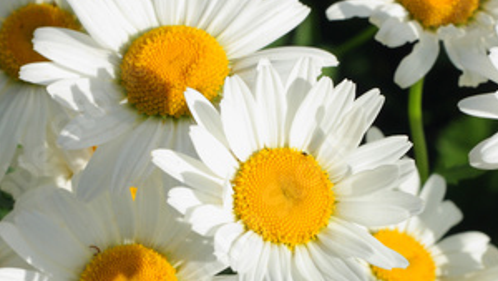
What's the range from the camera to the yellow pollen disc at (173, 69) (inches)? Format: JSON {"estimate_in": 9.4}
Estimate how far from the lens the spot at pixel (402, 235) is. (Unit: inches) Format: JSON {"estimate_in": 10.8}
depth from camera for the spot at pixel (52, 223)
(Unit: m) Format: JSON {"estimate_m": 0.238}
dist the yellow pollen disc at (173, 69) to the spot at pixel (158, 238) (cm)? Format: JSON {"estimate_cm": 3.1}
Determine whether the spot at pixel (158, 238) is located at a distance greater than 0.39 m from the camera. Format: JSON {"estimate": false}
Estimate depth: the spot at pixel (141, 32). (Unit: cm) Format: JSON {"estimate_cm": 25.1}
